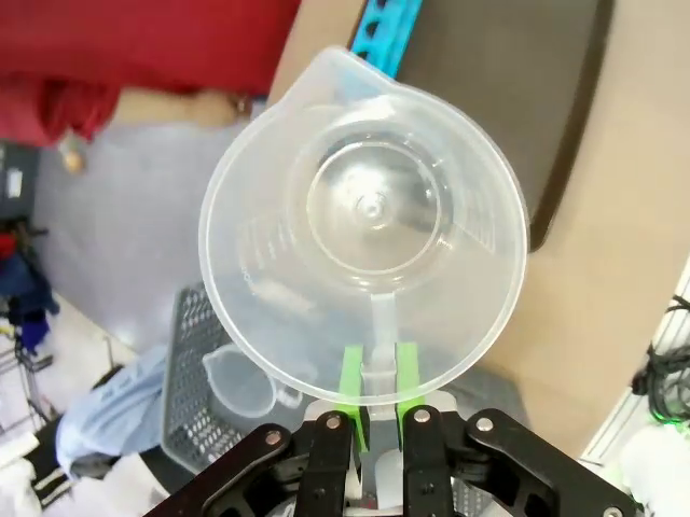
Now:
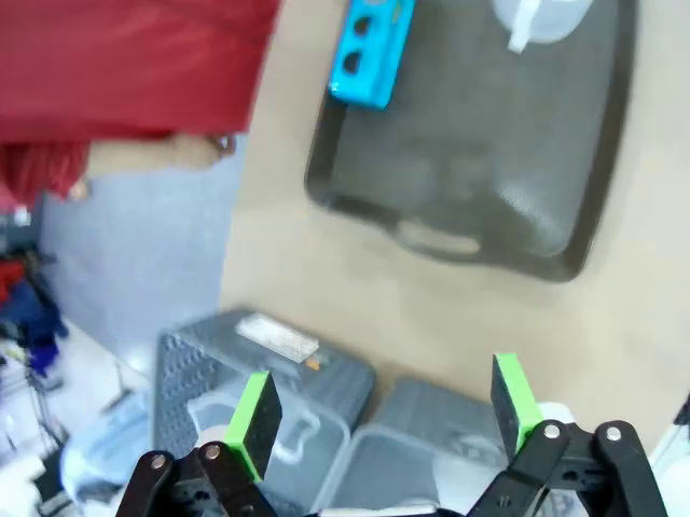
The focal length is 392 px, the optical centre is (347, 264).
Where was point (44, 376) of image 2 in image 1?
[34, 354]
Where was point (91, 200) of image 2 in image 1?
[85, 172]
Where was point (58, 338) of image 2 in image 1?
[49, 314]
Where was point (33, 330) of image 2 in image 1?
[24, 305]
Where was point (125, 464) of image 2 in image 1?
[120, 435]
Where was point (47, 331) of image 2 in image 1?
[38, 306]
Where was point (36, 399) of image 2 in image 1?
[25, 377]
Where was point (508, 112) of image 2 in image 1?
[487, 108]
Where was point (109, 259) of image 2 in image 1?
[101, 235]
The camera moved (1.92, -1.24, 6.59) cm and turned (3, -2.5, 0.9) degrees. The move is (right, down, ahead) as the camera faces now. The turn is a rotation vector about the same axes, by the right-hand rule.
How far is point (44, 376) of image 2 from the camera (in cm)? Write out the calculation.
Same point in image 1: (34, 354)
Lens distortion: too large to triangulate
Depth ~ 237.0 cm
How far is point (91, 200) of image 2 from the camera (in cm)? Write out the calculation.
Same point in image 1: (85, 172)
Lens distortion: too large to triangulate
Depth ~ 182.1 cm
